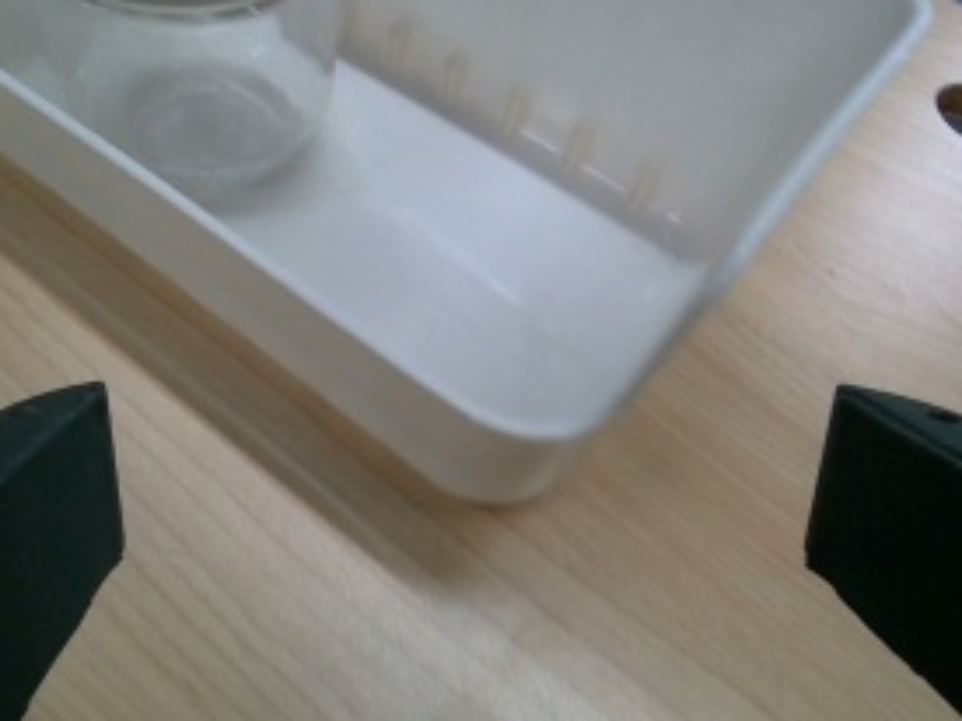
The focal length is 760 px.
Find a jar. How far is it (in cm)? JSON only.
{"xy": [190, 33], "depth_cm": 17.5}
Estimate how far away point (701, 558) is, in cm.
18.5
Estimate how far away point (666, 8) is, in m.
0.21
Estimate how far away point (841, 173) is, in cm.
27.5
